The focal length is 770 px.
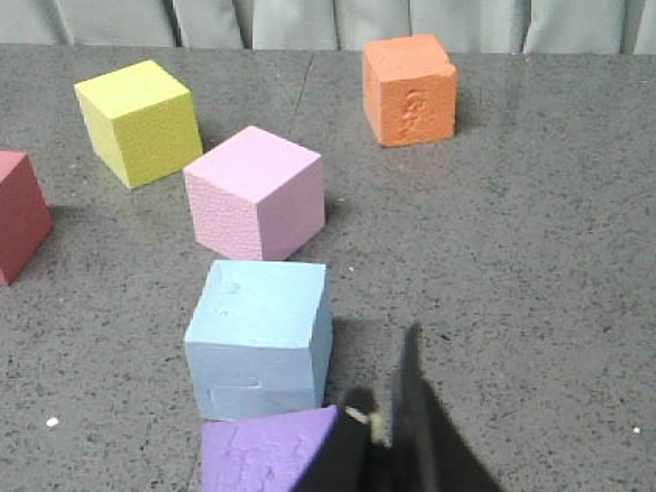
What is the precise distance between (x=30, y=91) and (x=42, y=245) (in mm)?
220

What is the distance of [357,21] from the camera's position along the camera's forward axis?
0.701 metres

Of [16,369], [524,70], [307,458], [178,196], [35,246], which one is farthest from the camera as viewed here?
[524,70]

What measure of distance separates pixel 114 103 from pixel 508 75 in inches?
13.21

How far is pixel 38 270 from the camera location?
19.79 inches

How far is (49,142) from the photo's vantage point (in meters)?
0.616

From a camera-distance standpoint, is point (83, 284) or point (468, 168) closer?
point (83, 284)

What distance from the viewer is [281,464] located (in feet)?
1.030

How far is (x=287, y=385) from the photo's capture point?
0.379 m

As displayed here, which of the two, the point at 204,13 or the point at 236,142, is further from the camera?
the point at 204,13

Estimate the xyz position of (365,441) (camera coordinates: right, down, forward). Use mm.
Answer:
(5, 24, 94)

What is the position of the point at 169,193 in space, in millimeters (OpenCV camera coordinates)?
(-113, -37, 557)

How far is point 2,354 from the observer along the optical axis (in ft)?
1.471

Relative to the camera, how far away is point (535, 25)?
0.680 m

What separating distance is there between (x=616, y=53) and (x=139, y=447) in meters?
0.539

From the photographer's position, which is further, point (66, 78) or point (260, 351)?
point (66, 78)

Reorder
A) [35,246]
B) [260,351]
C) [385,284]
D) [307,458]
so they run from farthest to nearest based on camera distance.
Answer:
[35,246]
[385,284]
[260,351]
[307,458]

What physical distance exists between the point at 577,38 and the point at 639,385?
38.7cm

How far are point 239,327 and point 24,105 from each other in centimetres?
39.2

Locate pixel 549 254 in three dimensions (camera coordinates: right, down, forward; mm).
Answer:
(142, 6, 487)

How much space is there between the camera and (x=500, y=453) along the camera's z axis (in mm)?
379

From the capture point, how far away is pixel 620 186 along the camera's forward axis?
0.538 metres

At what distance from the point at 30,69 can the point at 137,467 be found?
0.457 metres
